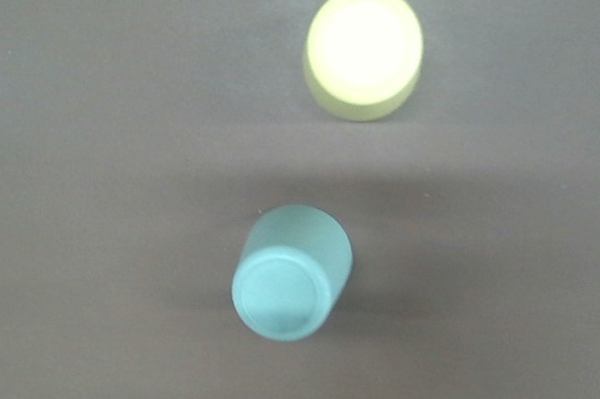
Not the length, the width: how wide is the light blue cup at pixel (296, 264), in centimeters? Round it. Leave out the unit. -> 6
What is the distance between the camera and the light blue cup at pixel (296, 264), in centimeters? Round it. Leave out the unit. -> 27
